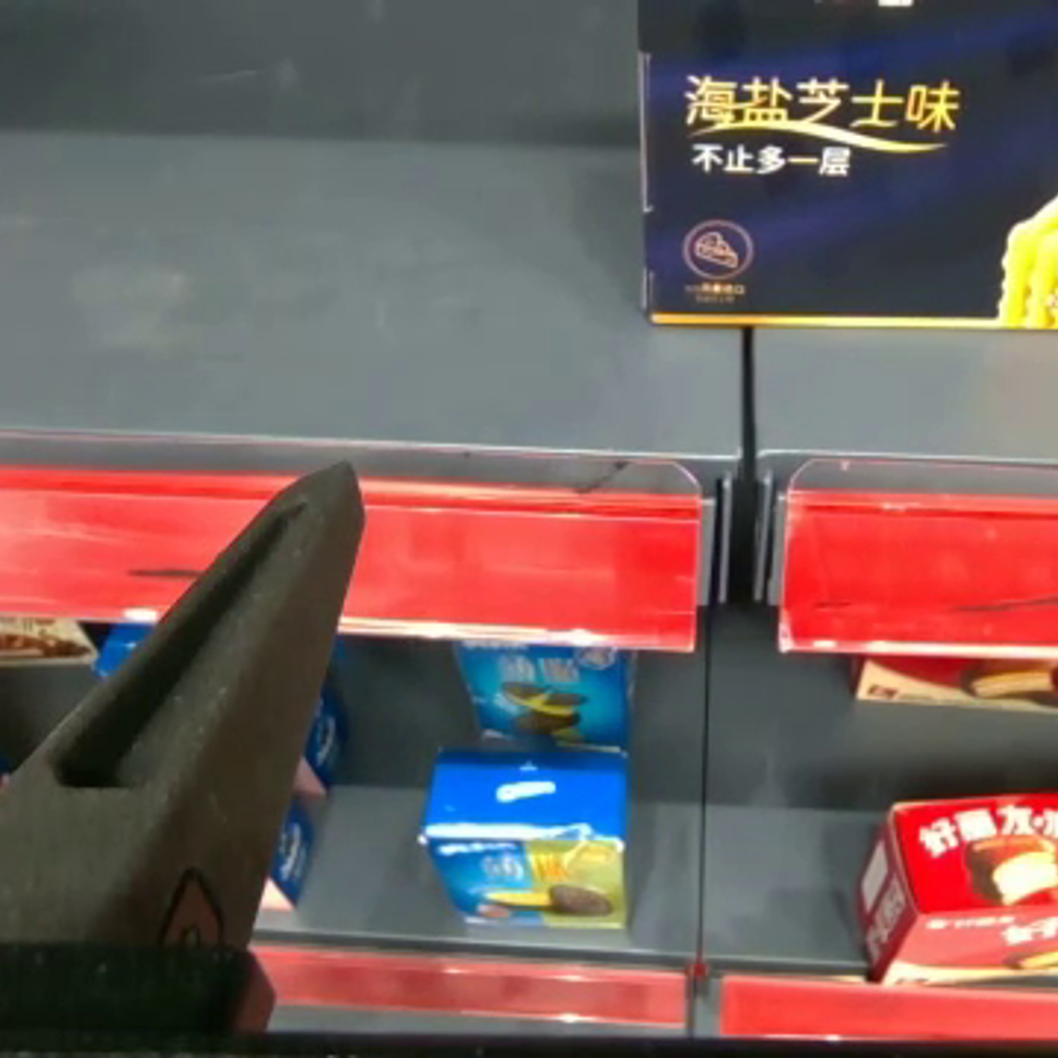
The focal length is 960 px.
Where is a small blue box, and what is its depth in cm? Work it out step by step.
Position in the image: (527, 839)
Endpoints: (421, 837), (624, 837)
Size in pixels = 624 - 421 = 203 px
Physical size ≈ 9.7 cm
Depth = focal length * physical size / size in pixels = 960 * 9.7 / 203 = 45.9 cm
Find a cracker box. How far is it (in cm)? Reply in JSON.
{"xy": [1027, 163], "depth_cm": 22.1}
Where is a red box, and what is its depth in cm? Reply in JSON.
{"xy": [1056, 883], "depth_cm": 46.3}
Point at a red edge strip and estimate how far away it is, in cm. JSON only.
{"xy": [439, 559], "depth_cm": 24.0}
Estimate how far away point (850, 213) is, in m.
0.233
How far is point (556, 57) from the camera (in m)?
0.352
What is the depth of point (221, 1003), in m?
0.061
